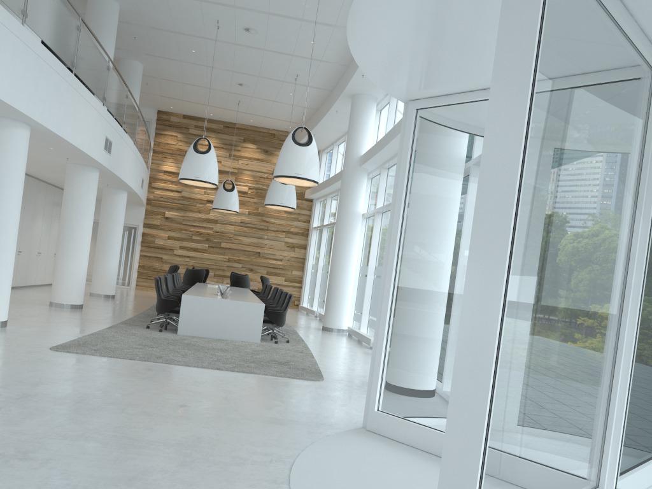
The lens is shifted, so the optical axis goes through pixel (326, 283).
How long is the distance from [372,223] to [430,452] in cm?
1036

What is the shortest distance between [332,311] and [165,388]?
8.76m

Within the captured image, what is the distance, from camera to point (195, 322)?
10224 mm

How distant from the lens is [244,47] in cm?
1382

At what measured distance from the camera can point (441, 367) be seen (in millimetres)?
4863

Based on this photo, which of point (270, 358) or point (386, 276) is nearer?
point (386, 276)

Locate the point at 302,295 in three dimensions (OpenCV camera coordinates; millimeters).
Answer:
(-914, 440, 21617)

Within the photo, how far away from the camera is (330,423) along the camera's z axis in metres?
5.41

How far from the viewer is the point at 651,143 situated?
6.59 feet

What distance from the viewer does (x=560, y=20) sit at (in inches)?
86.6

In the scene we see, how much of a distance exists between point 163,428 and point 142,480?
3.70ft

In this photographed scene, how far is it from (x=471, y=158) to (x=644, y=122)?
2.85 metres

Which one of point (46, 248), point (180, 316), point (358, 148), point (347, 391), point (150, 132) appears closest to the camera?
point (347, 391)

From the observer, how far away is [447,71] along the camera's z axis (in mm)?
4474

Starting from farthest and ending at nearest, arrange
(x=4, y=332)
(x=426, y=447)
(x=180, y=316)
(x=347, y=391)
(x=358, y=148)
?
1. (x=358, y=148)
2. (x=180, y=316)
3. (x=4, y=332)
4. (x=347, y=391)
5. (x=426, y=447)

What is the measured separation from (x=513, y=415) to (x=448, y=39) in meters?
2.79

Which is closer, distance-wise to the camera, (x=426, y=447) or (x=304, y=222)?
(x=426, y=447)

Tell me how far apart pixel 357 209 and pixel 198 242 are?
8.74 m

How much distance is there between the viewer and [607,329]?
6.71 ft

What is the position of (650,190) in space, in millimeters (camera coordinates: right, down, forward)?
(1150, -329, 2002)

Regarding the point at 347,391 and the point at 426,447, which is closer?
the point at 426,447

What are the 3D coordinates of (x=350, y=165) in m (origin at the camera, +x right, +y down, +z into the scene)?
(0.63, -3.02, 14.49)

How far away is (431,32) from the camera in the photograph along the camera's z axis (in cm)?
384
